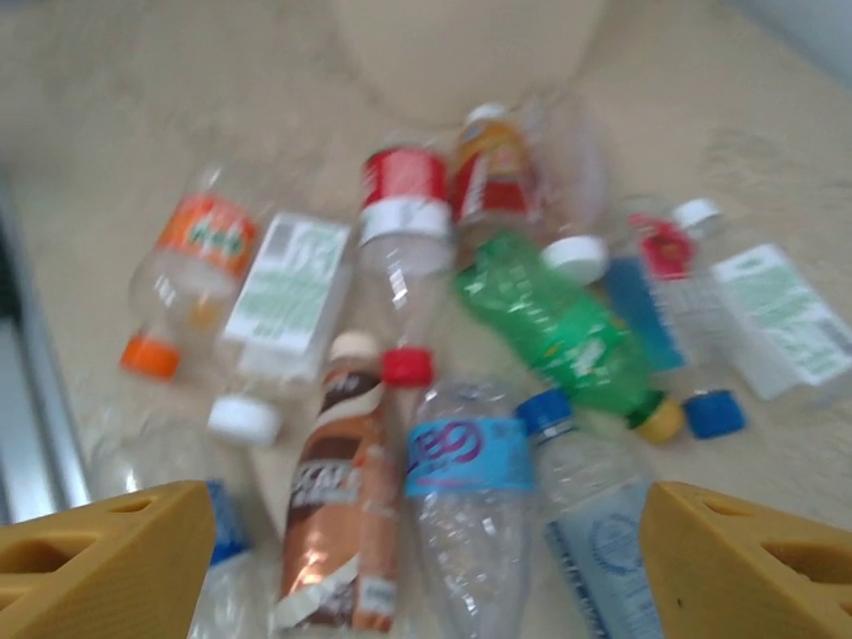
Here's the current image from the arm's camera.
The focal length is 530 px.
[request] If a pointer landed on the brown-label bottle at (338, 579) when it was meant for the blue label at (481, 453), which direction would correct it, left or right?
[reply] Right
[request] Sliding the brown-label bottle at (338, 579) straight sideways in the image until it meets the blue label at (481, 453), which direction would it travel: left or right?
[reply] Right
